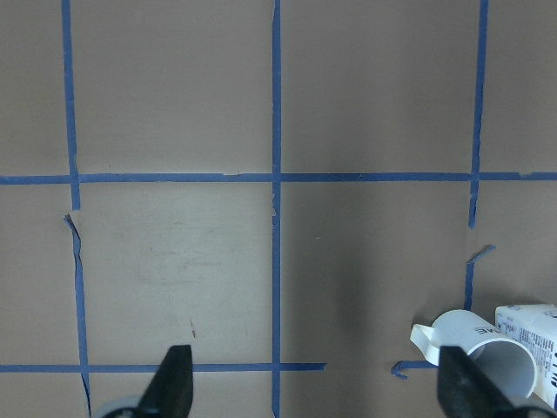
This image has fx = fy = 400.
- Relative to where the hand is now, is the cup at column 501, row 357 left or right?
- Right
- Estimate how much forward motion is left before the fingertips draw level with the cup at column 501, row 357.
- 28.9 centimeters
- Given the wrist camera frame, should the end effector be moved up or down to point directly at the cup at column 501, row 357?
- Down
